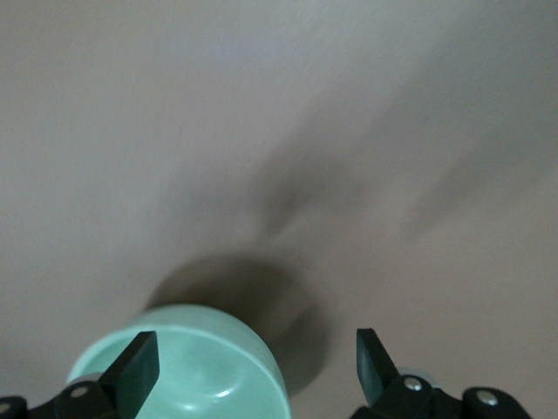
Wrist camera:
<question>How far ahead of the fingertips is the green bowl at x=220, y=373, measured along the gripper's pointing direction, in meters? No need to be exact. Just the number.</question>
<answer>0.07</answer>
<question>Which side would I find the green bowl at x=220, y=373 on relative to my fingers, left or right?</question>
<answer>left</answer>
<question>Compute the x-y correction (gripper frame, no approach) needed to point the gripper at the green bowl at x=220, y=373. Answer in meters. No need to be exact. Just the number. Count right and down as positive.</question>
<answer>-0.03, 0.06</answer>
